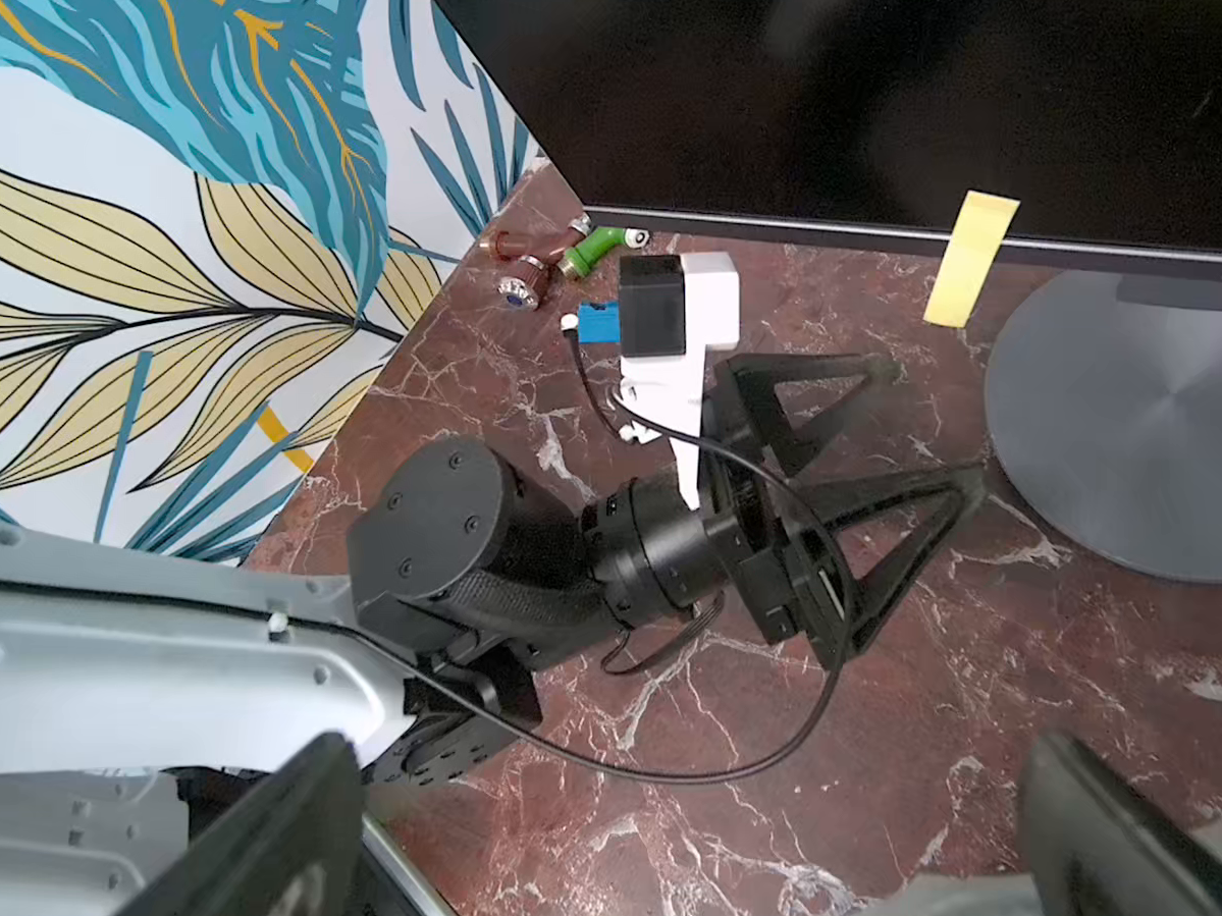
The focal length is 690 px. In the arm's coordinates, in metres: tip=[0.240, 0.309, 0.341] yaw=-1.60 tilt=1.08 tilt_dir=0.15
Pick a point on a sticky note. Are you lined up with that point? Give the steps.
Sticky note: pixel (986, 217)
Spot straight below the gripper: (897, 840)
Offset right in the image ≈ 0.082 m
Offset up in the image ≈ 0.192 m
Image right, in the arm's axes = (cos(yaw), sin(yaw)) = (cos(-1.60), sin(-1.60)) = (-0.029, -1.000)
Image up, in the arm's axes = (-sin(yaw), cos(yaw)) = (1.000, -0.029)
Move = offset right × image right + offset up × image up = 0.082 × (-0.029, -1.000) + 0.192 × (1.000, -0.029) = (0.190, -0.088) m
Target = tip + move = (0.240, 0.309) + (0.190, -0.088) = (0.430, 0.221) m
Distance to move = √(0.190² + (-0.088)²) = 0.209 m
Lined up (within 0.02 m)? 0.209 ≥ 0.02, so no
